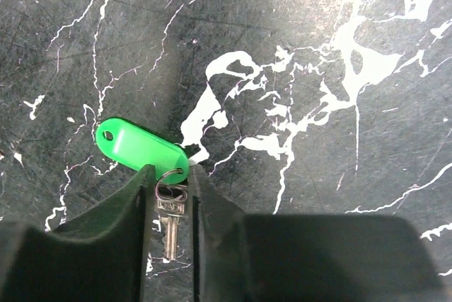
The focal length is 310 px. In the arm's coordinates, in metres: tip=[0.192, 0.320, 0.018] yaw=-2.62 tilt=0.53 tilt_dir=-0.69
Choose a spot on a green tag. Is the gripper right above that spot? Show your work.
Green tag: pixel (141, 149)
Going straight down, the gripper lands at: (170, 171)
Error right in the picture ≈ -0.013 m
Error up in the picture ≈ 0.012 m
Picture right, in the arm's axes = (cos(yaw), sin(yaw)) = (cos(-2.62), sin(-2.62)) = (-0.867, -0.498)
Picture up, in the arm's axes = (-sin(yaw), cos(yaw)) = (0.498, -0.867)
Move = error right * picture right + error up * picture up = -0.013 * (-0.867, -0.498) + 0.012 * (0.498, -0.867) = (0.017, -0.004) m
Goal = tip + move = (0.192, 0.320) + (0.017, -0.004) = (0.209, 0.316) m
Distance to move = sqrt(0.017^2 + (-0.004)^2) = 0.017 m
Lined up (within 0.02 m)? 0.017 < 0.02, so yes
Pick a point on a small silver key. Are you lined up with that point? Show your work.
Small silver key: pixel (171, 220)
Going straight down, the gripper lands at: (170, 171)
Error right in the picture ≈ -0.001 m
Error up in the picture ≈ -0.033 m
Picture right, in the arm's axes = (cos(yaw), sin(yaw)) = (cos(-2.62), sin(-2.62)) = (-0.867, -0.498)
Picture up, in the arm's axes = (-sin(yaw), cos(yaw)) = (0.498, -0.867)
Move = error right * picture right + error up * picture up = -0.001 * (-0.867, -0.498) + (-0.033) * (0.498, -0.867) = (-0.016, 0.029) m
Goal = tip + move = (0.192, 0.320) + (-0.016, 0.029) = (0.176, 0.349) m
Distance to move = sqrt((-0.016)^2 + 0.029^2) = 0.033 m
Lined up (within 0.02 m)? 0.033 >= 0.02, so no
